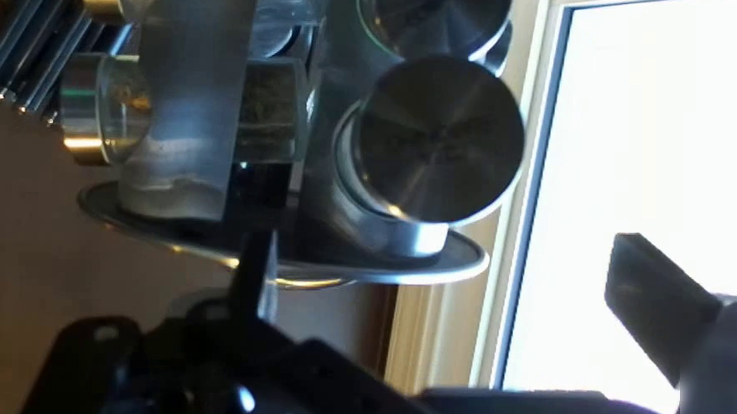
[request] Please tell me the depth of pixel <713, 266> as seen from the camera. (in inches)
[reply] 21.1 inches
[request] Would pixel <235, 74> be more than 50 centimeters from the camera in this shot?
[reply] no
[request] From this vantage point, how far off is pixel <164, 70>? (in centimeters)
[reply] 22.5 centimeters
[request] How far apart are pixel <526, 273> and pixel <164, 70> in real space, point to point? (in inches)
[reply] 21.4 inches
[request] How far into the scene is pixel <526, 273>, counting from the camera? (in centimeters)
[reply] 69.2 centimeters
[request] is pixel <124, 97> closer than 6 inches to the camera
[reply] no
